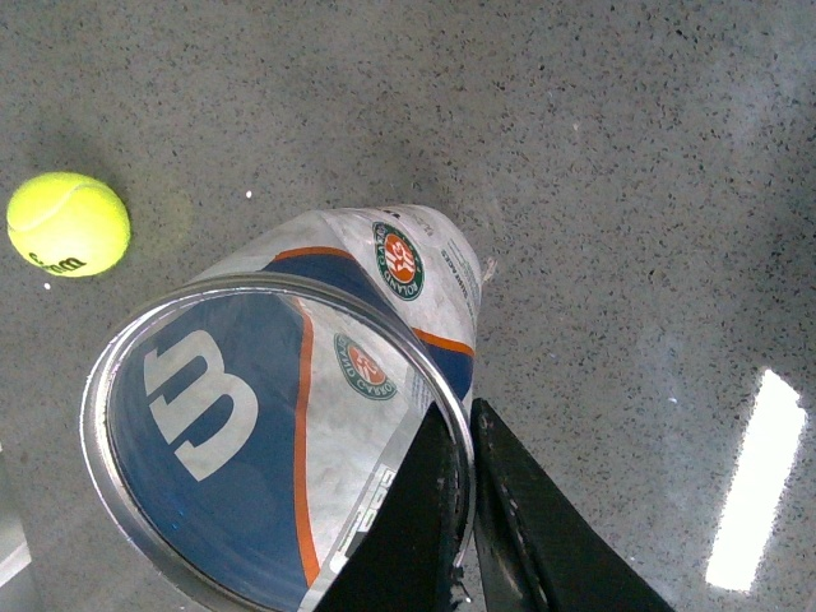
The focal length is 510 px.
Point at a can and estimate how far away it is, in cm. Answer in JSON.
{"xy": [274, 397], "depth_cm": 14.0}
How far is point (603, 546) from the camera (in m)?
0.064
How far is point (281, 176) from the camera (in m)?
0.317
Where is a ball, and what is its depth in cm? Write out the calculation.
Position in the image: (68, 226)
Opposite edges: (69, 172), (69, 277)
Size in the image = 277 - 172 = 105 px
Real size ≈ 6.7 cm
Distance from the camera = focal length * real size / size in the image = 510 * 6.7 / 105 = 32.5 cm
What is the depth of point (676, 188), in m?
0.263
